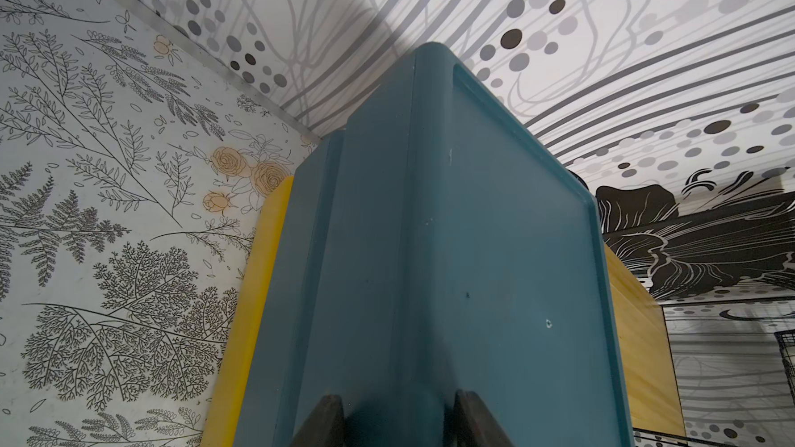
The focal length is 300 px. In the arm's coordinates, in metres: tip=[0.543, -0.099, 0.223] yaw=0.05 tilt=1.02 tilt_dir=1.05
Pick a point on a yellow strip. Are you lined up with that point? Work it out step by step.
Yellow strip: pixel (220, 428)
Spot straight below the gripper: (394, 405)
Offset right in the picture ≈ -0.010 m
Offset up in the picture ≈ -0.030 m
Picture right, in the arm's axes = (cos(yaw), sin(yaw)) = (cos(0.05), sin(0.05)) = (0.999, 0.050)
Picture up, in the arm's axes = (-sin(yaw), cos(yaw)) = (-0.050, 0.999)
Move = offset right × picture right + offset up × picture up = -0.010 × (0.999, 0.050) + (-0.030) × (-0.050, 0.999) = (-0.008, -0.030) m
New position = tip + move = (0.543, -0.099) + (-0.008, -0.030) = (0.535, -0.129) m
Length of the move = √((-0.008)² + (-0.030)²) = 0.031 m
Lined up (within 0.02 m)? 0.031 ≥ 0.02, so no
